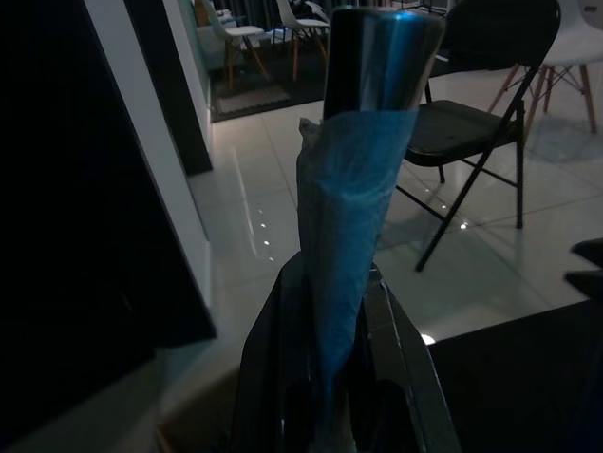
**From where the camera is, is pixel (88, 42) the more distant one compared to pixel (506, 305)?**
No

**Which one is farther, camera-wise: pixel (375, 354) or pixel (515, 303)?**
Pixel (515, 303)

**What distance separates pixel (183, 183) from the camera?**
1166 mm

